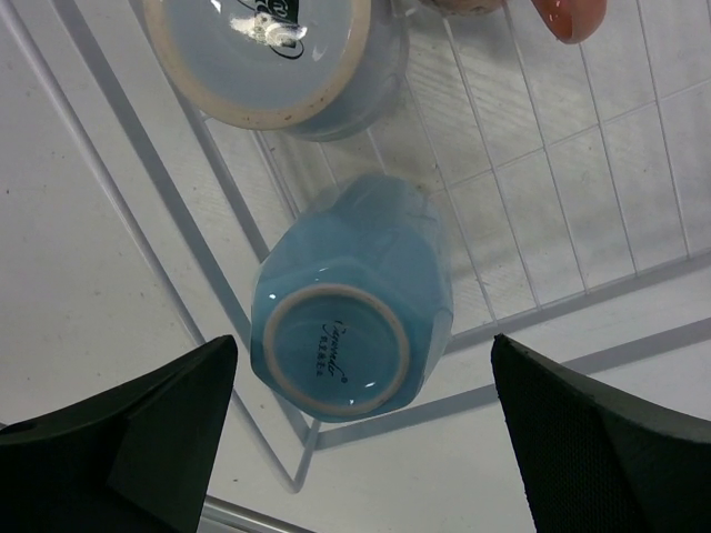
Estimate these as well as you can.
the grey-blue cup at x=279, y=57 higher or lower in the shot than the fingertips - Higher.
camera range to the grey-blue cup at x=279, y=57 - 129mm.
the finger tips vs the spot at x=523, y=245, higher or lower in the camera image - Lower.
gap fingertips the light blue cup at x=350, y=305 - 19mm.
